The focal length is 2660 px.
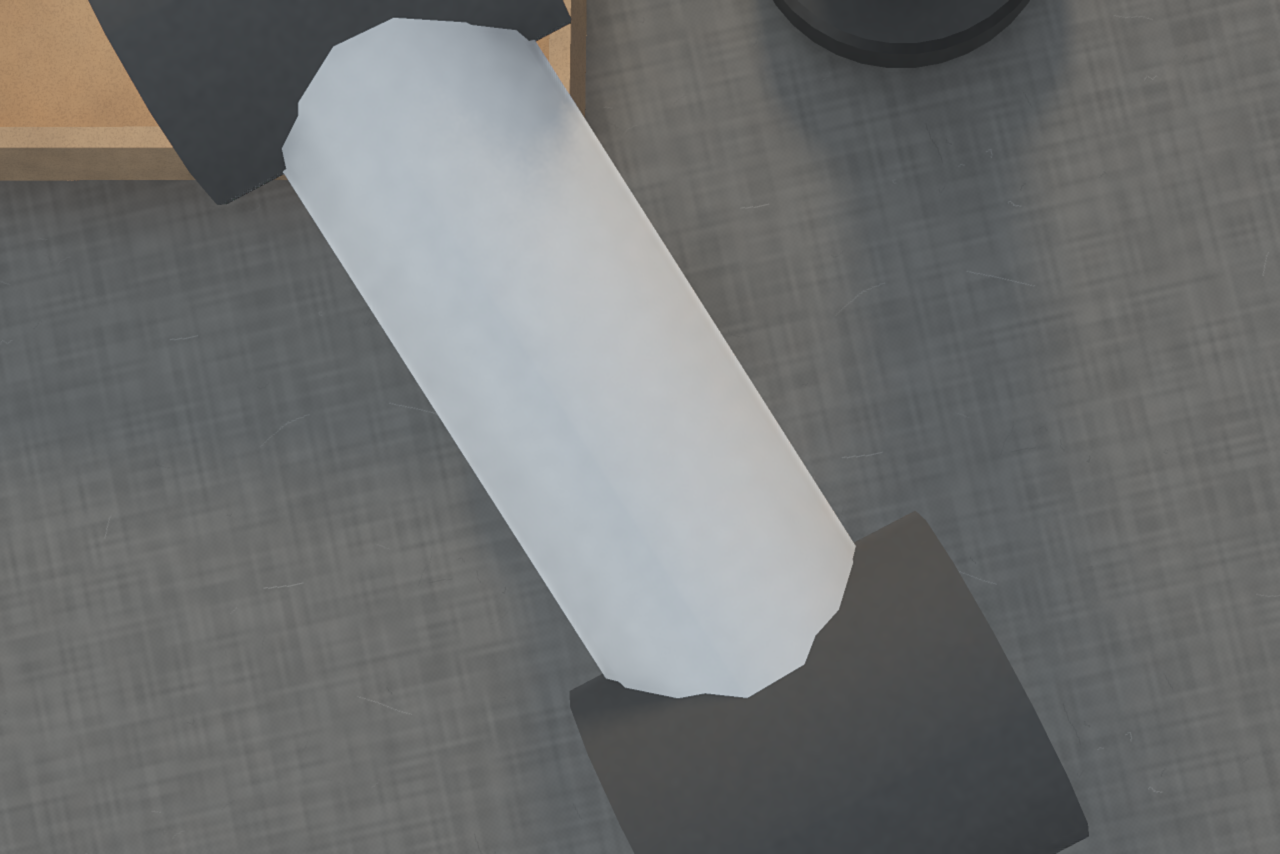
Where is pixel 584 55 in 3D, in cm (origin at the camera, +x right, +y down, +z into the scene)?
(-2.5, -16.9, 120.9)

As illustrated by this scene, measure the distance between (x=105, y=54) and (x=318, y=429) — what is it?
20.1cm

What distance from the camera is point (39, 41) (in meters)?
1.231

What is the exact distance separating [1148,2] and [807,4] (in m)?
0.157

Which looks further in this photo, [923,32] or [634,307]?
[923,32]

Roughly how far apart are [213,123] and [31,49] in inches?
26.75

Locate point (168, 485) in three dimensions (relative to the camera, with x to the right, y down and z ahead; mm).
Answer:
(-214, 27, 1210)

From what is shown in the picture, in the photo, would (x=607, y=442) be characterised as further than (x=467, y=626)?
No

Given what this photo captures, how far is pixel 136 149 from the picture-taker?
1153mm

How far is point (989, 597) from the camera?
1.180m

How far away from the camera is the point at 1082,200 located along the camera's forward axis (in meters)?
1.194

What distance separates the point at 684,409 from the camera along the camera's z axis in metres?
0.591

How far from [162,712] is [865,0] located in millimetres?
447

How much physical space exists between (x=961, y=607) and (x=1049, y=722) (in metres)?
0.605

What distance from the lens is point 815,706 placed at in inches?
22.95

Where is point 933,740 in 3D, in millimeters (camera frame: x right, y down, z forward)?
(64, 68, 579)

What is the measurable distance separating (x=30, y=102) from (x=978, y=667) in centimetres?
76.6

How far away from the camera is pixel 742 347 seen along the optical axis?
1198mm

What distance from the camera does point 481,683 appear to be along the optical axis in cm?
119.2

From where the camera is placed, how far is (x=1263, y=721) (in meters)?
1.167

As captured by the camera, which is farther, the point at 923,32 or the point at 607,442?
the point at 923,32
